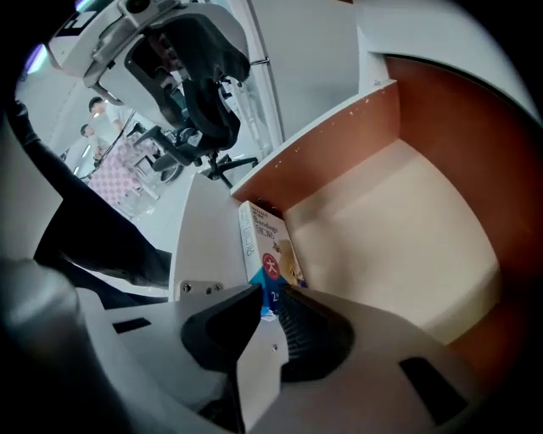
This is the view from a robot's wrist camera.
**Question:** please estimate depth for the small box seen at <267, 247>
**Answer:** 5.5 in

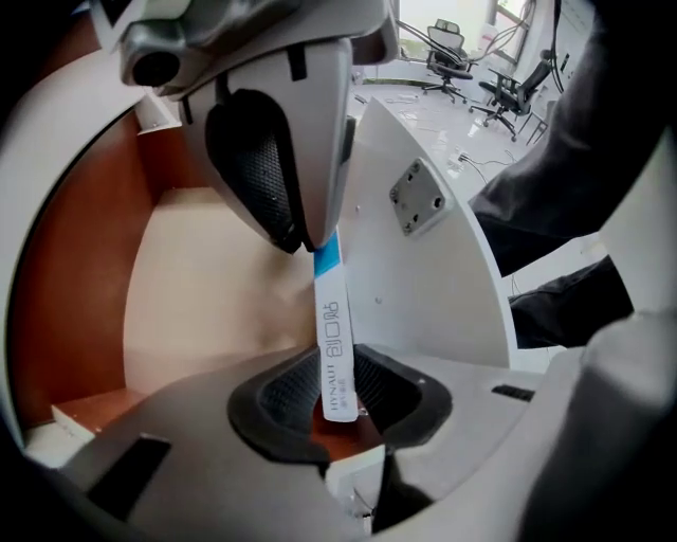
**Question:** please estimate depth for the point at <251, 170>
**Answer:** 2.9 in

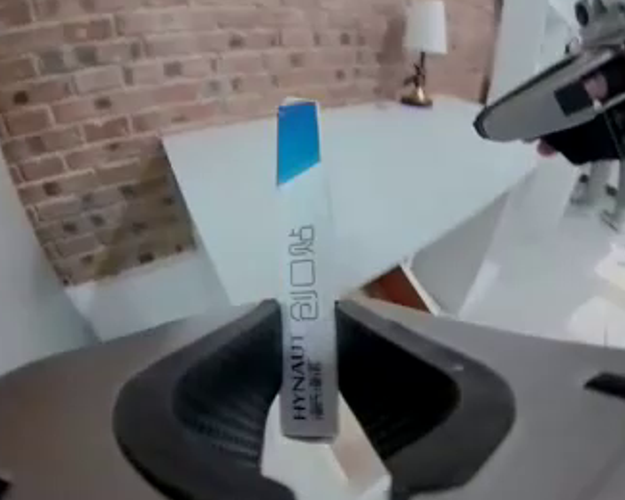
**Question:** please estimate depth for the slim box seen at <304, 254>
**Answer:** 4.4 in

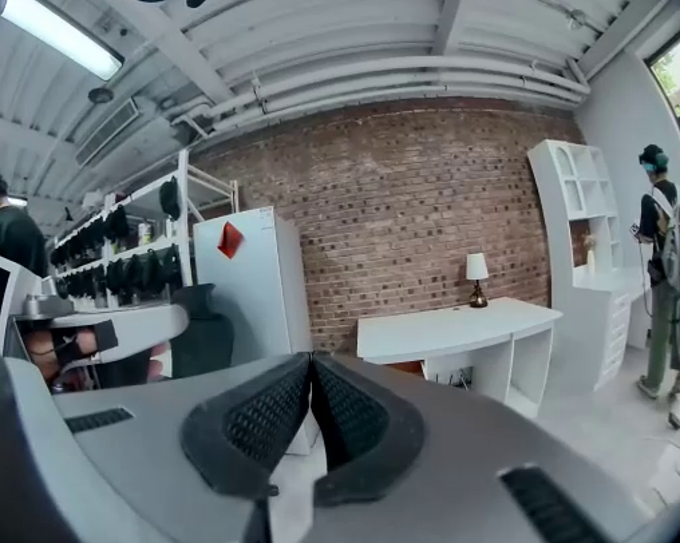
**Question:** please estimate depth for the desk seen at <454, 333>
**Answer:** 41.9 in

